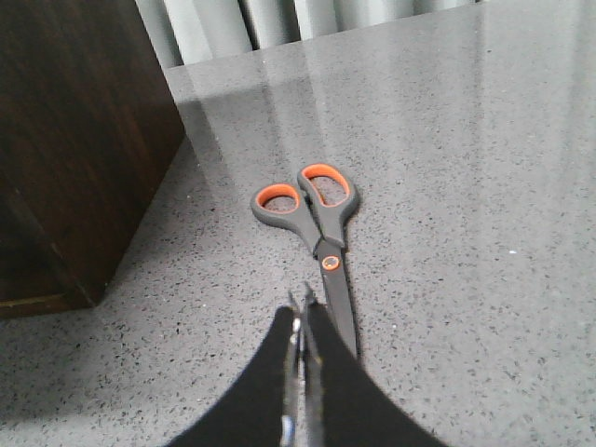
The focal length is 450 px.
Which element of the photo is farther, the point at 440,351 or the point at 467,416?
the point at 440,351

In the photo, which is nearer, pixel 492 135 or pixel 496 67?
pixel 492 135

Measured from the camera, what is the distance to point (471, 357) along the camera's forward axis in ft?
0.718

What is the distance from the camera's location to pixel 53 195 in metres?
0.269

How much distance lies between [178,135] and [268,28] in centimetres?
31.3

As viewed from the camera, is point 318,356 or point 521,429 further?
point 521,429

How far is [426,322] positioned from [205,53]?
24.34 inches

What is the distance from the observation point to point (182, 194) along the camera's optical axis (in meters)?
0.401

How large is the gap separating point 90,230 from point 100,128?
76 millimetres

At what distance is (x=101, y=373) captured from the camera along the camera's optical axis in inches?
10.12

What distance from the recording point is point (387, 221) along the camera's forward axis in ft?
1.032

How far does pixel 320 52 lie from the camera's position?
646 millimetres

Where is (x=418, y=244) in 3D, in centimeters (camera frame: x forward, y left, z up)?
(28.9, -7.4, -1.9)

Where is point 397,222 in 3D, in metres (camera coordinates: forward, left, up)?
(0.311, -0.065, -0.006)

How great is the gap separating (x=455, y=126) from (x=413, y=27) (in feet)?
1.026

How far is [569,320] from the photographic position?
224 mm

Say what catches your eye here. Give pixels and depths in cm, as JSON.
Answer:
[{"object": "grey countertop", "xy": [447, 141], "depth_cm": 38.2}]

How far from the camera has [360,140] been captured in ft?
1.367
